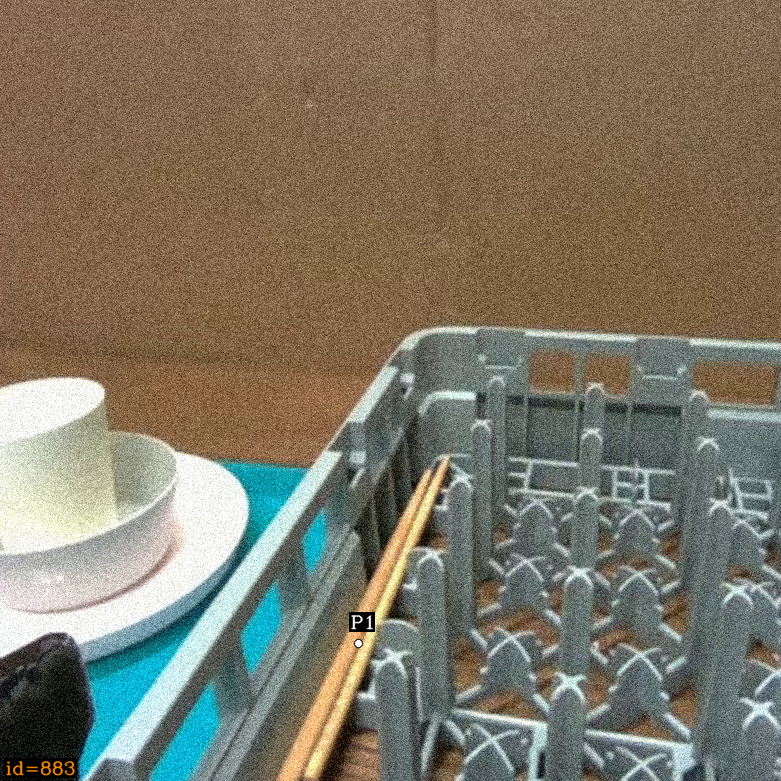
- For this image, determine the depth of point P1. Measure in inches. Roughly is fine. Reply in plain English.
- It's about 13 in away.
